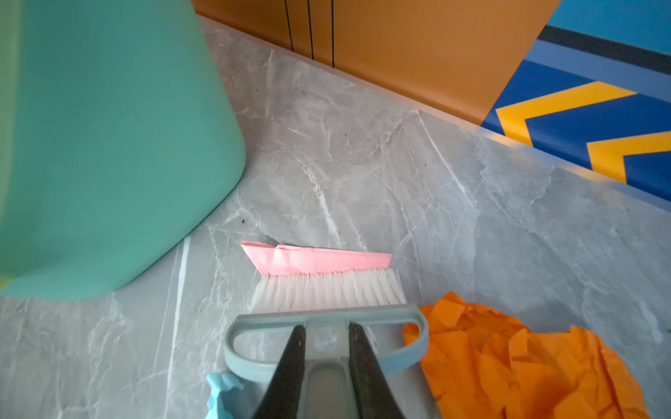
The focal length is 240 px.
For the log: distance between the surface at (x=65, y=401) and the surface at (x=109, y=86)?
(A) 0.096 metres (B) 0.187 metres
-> B
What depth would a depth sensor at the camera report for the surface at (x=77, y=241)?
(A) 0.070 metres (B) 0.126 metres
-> B
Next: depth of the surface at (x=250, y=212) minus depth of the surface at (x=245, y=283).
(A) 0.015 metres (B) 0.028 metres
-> B
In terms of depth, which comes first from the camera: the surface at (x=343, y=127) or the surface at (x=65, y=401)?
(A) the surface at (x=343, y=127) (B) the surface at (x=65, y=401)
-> B
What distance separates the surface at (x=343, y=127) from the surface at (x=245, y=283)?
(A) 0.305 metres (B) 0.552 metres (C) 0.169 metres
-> C
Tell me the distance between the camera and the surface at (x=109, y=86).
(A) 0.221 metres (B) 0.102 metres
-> B
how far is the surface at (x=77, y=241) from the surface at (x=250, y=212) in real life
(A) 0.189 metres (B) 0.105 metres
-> B
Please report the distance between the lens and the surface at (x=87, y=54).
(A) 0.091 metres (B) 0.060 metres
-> A
